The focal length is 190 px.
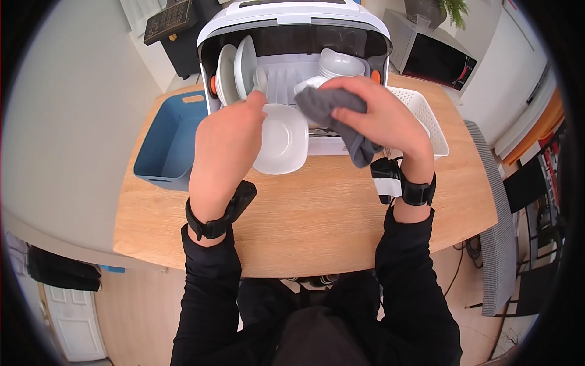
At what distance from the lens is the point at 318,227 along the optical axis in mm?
345

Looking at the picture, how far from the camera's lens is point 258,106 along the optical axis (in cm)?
19.5

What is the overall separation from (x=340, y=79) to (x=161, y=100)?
0.720 metres

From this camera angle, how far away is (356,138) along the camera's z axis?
226 millimetres

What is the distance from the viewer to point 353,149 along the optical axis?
231mm

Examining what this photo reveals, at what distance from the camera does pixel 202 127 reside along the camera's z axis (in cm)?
18.4

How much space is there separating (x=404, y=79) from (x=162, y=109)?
792 millimetres

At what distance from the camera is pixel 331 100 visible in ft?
0.690

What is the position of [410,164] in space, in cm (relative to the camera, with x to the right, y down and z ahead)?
(14.5, -1.6, 18.3)

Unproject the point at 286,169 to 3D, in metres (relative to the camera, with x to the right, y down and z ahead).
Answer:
(0.001, -0.013, 0.280)

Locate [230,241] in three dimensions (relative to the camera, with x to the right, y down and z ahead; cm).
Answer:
(-8.4, 9.6, 26.6)

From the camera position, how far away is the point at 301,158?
0.926 ft

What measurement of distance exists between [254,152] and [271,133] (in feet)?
0.253

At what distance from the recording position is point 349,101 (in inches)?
8.23

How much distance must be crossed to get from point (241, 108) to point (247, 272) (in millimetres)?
292

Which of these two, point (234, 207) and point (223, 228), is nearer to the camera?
point (223, 228)

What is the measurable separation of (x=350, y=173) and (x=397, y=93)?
0.252 metres

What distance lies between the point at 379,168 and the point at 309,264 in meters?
0.213

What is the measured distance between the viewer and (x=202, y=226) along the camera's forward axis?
186 mm
